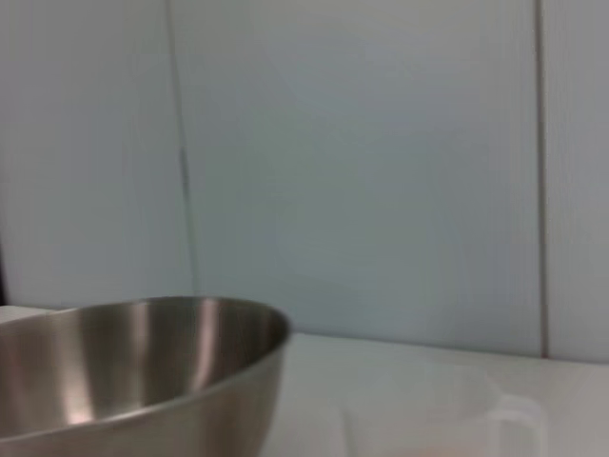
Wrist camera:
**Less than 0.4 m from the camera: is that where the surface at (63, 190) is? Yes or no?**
no

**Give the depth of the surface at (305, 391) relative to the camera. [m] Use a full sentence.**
In this image, the depth of the surface at (305, 391) is roughly 0.490 m.

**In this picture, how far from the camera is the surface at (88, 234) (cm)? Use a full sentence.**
The z-distance from the camera to the surface at (88, 234) is 78.5 cm.

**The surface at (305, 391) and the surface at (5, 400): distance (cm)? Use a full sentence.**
The straight-line distance between the surface at (305, 391) and the surface at (5, 400) is 22.6 cm.

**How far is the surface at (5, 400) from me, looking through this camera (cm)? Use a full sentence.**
Looking through the camera, the surface at (5, 400) is about 38.0 cm away.

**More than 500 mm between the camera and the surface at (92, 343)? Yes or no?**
no

